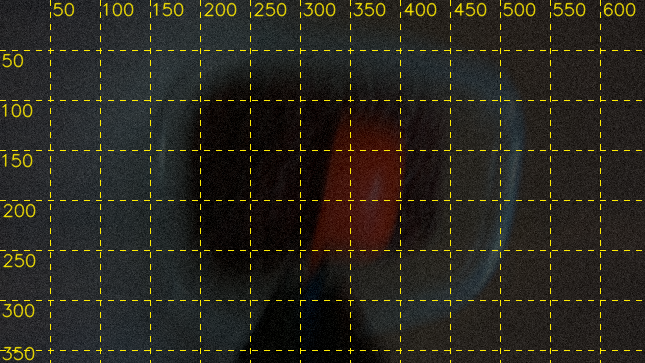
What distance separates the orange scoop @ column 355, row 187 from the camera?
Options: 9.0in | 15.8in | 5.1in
5.1in
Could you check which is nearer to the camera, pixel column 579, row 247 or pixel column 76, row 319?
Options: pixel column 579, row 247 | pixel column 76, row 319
pixel column 76, row 319
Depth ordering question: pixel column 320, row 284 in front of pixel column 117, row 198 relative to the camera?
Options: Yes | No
Yes
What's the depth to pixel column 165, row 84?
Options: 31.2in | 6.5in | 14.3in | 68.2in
6.5in
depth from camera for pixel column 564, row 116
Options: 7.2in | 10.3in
10.3in
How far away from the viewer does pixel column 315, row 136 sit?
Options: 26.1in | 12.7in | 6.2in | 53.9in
6.2in
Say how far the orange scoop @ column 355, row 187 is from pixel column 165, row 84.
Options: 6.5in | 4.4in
4.4in
